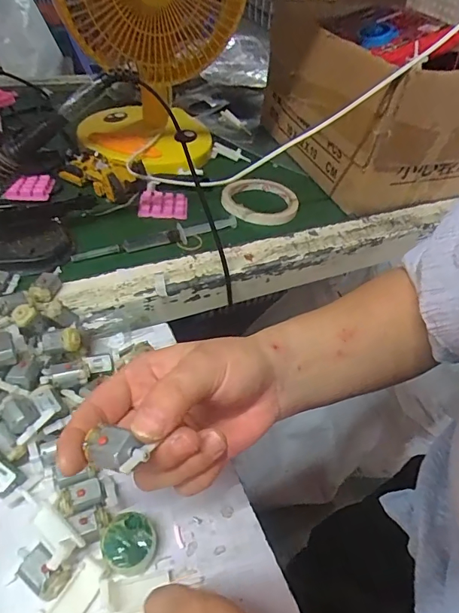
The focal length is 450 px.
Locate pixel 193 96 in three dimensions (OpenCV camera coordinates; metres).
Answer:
(-0.060, -0.350, 0.747)

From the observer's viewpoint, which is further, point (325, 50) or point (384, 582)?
point (325, 50)

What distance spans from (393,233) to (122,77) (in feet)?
1.172

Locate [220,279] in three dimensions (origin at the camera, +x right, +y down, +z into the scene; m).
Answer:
(-0.009, -0.029, 0.468)

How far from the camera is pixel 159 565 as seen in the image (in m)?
0.285

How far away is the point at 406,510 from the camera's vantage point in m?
0.375

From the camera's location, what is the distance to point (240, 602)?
0.275 m

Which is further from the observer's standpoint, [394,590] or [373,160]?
[373,160]

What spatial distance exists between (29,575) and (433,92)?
1.849 ft

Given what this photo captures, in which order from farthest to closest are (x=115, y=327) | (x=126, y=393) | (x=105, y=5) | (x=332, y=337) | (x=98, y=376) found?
1. (x=105, y=5)
2. (x=115, y=327)
3. (x=98, y=376)
4. (x=332, y=337)
5. (x=126, y=393)

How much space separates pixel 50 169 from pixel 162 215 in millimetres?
164

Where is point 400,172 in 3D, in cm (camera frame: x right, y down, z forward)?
(21.5, -16.9, 56.1)

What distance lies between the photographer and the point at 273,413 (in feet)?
0.919

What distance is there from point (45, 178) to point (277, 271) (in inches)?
12.51

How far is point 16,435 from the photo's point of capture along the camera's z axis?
308mm

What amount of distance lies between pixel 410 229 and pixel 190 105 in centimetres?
41.8

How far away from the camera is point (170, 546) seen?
29.3cm

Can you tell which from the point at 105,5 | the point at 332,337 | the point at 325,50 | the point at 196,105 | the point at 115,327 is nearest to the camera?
the point at 332,337

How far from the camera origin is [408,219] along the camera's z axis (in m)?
0.580

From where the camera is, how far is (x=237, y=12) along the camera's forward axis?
1.801 feet

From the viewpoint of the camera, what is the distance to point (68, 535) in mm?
272

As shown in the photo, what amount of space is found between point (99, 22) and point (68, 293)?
306mm

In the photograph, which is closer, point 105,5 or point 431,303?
point 431,303
